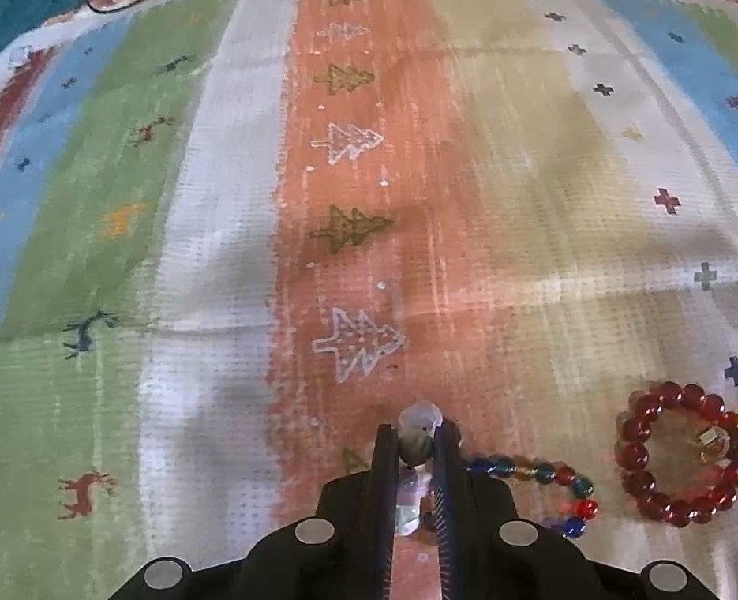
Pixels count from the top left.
Which is more close to camera, the spot at pixel (712, 438) or the striped cloth at pixel (485, 158)?

the spot at pixel (712, 438)

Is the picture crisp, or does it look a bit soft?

It looks a bit soft and grainy, though the printed patterns are still easy to make out.

What's the distance to the spot at pixel (472, 313) from the camera position?

About 22.7 cm.

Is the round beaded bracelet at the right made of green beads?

No, its beads are dark red.

what depth is the spot at pixel (437, 310) at

About 22.9 cm.

I'm trying to tell which is farther from the camera, the spot at pixel (425, 239) or the spot at pixel (477, 534).

The spot at pixel (425, 239) is more distant.

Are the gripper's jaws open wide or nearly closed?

The jaws are nearly closed, with only a narrow gap between them.

